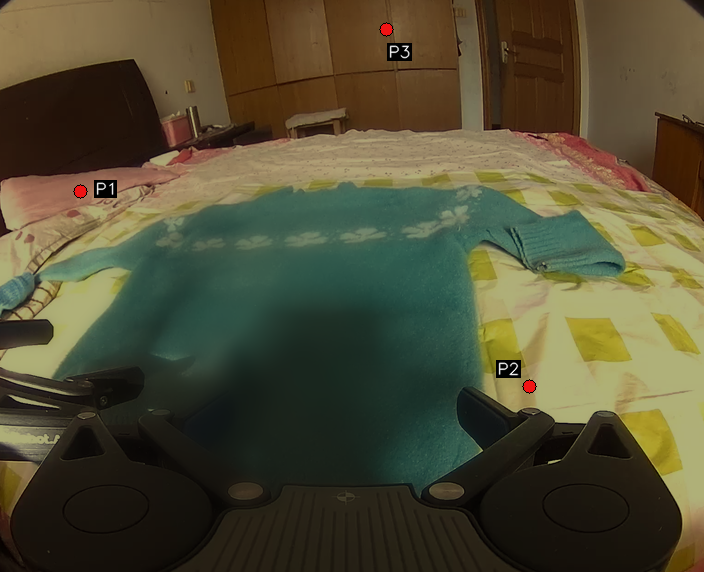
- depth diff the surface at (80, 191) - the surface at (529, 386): 56.7 centimeters.
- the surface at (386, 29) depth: 173.9 centimeters.
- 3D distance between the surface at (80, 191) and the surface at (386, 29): 195.8 centimeters.
